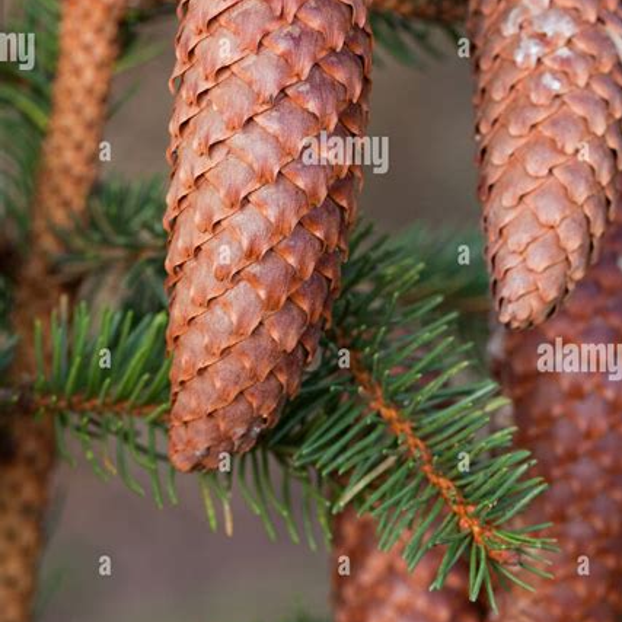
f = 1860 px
distance from camera to the orange-brown branch at pixel (427, 463)? -> 32.5 centimetres
Please estimate how far the pine cone at pixel (265, 99) lies from the orange-brown branch at pixel (427, 463). -> 7.4 centimetres
